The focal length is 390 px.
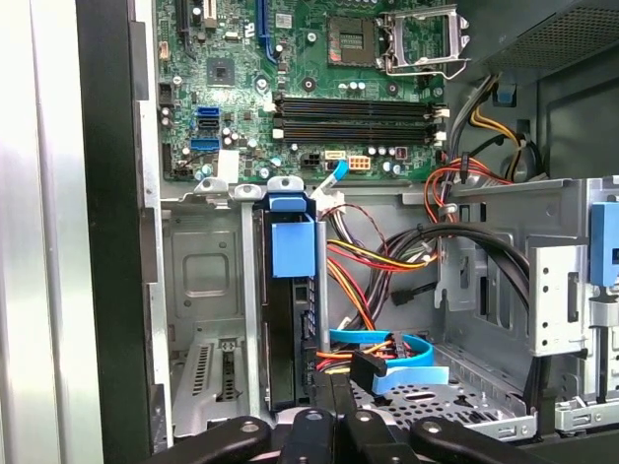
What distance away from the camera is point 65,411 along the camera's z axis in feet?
1.029

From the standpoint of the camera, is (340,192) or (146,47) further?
(340,192)

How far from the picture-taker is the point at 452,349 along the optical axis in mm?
341

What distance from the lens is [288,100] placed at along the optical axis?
0.315 meters

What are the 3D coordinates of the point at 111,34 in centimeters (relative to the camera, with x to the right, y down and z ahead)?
(-7.8, -7.8, 15.3)

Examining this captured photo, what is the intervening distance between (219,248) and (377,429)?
24.9 centimetres

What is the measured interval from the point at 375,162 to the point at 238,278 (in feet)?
0.508

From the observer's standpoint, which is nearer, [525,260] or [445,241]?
[525,260]

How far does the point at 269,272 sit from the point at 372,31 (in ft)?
0.824

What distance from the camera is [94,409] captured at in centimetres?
31.8

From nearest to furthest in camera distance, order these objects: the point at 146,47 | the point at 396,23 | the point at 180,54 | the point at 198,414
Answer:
the point at 146,47 < the point at 198,414 < the point at 180,54 < the point at 396,23

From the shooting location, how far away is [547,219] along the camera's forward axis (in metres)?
0.242

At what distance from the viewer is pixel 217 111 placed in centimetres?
30.8

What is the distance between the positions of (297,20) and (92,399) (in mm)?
357

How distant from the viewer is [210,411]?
0.204 meters

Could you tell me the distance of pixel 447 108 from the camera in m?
0.336

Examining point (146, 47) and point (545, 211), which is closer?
point (146, 47)

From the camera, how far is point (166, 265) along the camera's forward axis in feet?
1.055

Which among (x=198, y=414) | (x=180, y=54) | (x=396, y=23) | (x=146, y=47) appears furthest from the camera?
(x=396, y=23)

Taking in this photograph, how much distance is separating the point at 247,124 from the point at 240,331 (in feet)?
0.567

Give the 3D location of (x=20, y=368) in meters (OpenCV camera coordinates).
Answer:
(-0.230, 0.109, 0.305)

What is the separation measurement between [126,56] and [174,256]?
19.5 centimetres

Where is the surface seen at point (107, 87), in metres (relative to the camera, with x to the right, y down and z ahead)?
(-0.080, -0.057, 0.153)
